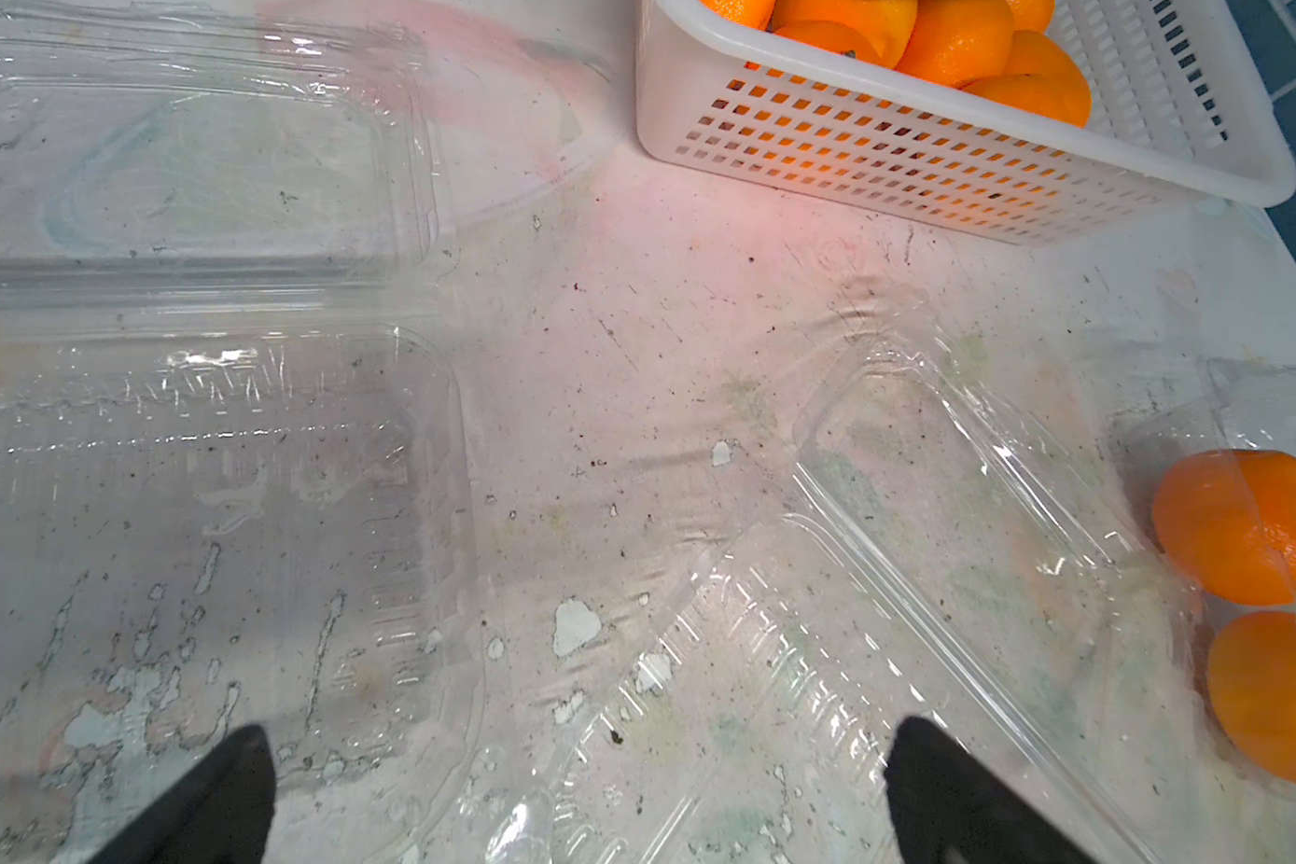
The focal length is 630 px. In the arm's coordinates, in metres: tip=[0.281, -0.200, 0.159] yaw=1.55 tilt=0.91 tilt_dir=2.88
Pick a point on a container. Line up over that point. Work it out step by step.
Container: at (89, 518)
Going straight down, the gripper lands at: (457, 687)
Offset right in the image ≈ -0.129 m
Offset up in the image ≈ 0.050 m
Image right, in the arm's axes = (cos(yaw), sin(yaw)) = (cos(1.55), sin(1.55)) = (0.021, 1.000)
Image up, in the arm's axes = (-sin(yaw), cos(yaw)) = (-1.000, 0.021)
Move = offset right · image right + offset up · image up = -0.129 · (0.021, 1.000) + 0.050 · (-1.000, 0.021) = (-0.053, -0.128) m
Target = tip + move = (0.281, -0.200) + (-0.053, -0.128) = (0.228, -0.328) m
Distance to move = √((-0.053)² + (-0.128)²) = 0.139 m
Already lined up (within 0.02 m)? 0.139 ≥ 0.02, so no
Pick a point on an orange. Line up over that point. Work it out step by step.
Orange: at (1246, 510)
Going straight down, the gripper lands at: (457, 687)
Offset right in the image ≈ 0.363 m
Offset up in the image ≈ 0.071 m
Image right, in the arm's axes = (cos(yaw), sin(yaw)) = (cos(1.55), sin(1.55)) = (0.021, 1.000)
Image up, in the arm's axes = (-sin(yaw), cos(yaw)) = (-1.000, 0.021)
Move = offset right · image right + offset up · image up = 0.363 · (0.021, 1.000) + 0.071 · (-1.000, 0.021) = (-0.063, 0.364) m
Target = tip + move = (0.281, -0.200) + (-0.063, 0.364) = (0.218, 0.164) m
Distance to move = √((-0.063)² + 0.364²) = 0.369 m
Already lined up (within 0.02 m)? 0.369 ≥ 0.02, so no
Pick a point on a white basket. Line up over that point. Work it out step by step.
White basket: at (766, 110)
Going straight down, the gripper lands at: (457, 687)
Offset right in the image ≈ 0.112 m
Offset up in the image ≈ 0.221 m
Image right, in the arm's axes = (cos(yaw), sin(yaw)) = (cos(1.55), sin(1.55)) = (0.021, 1.000)
Image up, in the arm's axes = (-sin(yaw), cos(yaw)) = (-1.000, 0.021)
Move = offset right · image right + offset up · image up = 0.112 · (0.021, 1.000) + 0.221 · (-1.000, 0.021) = (-0.219, 0.117) m
Target = tip + move = (0.281, -0.200) + (-0.219, 0.117) = (0.062, -0.083) m
Distance to move = √((-0.219)² + 0.117²) = 0.248 m
Already lined up (within 0.02 m)? 0.248 ≥ 0.02, so no
